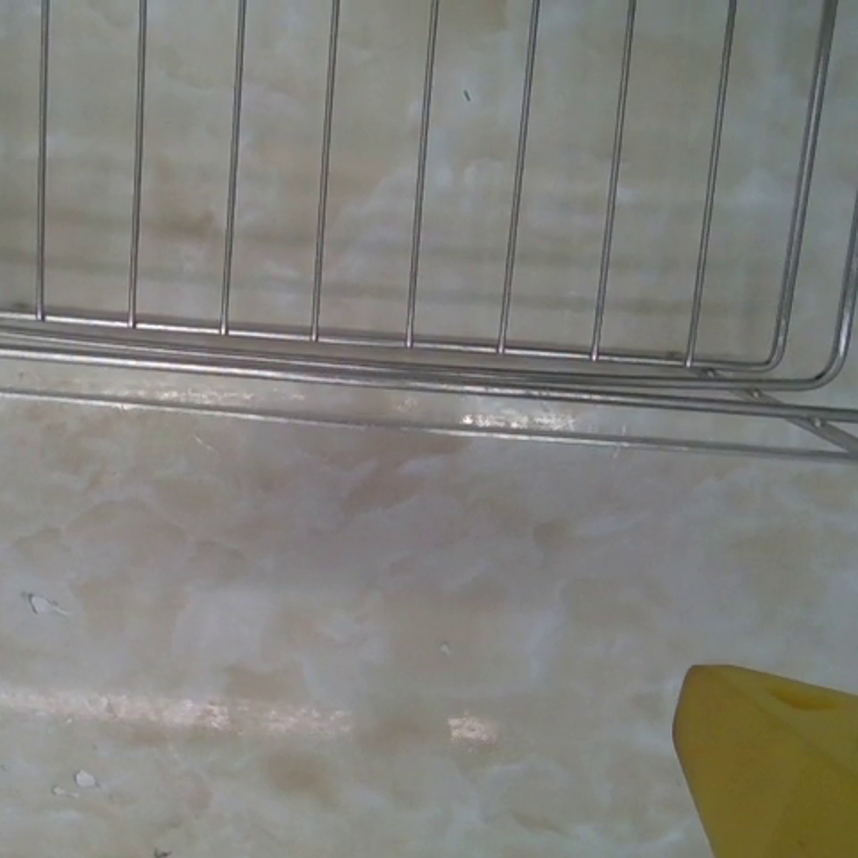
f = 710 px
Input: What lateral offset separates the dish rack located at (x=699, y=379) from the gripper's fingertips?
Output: Roughly 13.2 centimetres to the right for the dish rack located at (x=699, y=379).
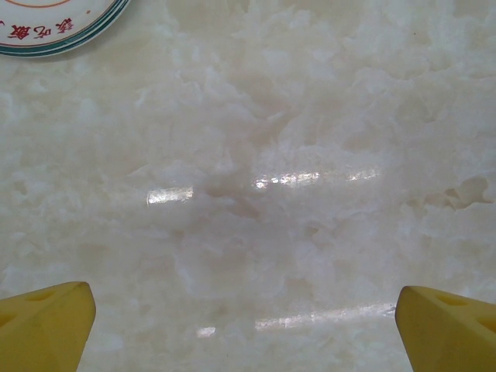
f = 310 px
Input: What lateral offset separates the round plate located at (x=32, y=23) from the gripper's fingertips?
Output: Roughly 17.2 centimetres to the left for the round plate located at (x=32, y=23).
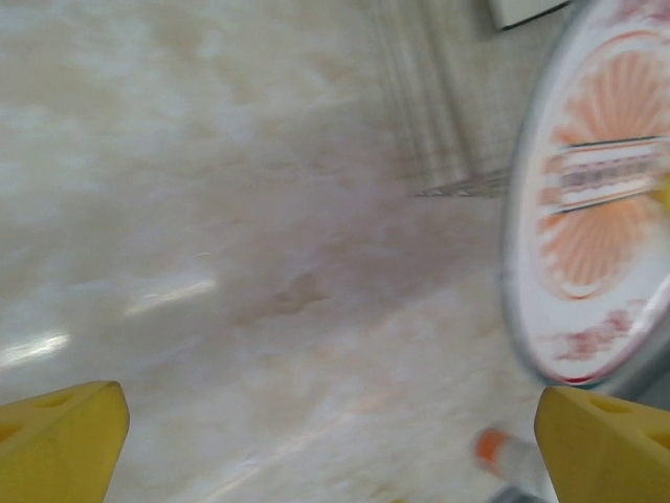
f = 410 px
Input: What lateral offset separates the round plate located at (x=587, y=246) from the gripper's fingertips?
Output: Roughly 11.2 centimetres to the right for the round plate located at (x=587, y=246).
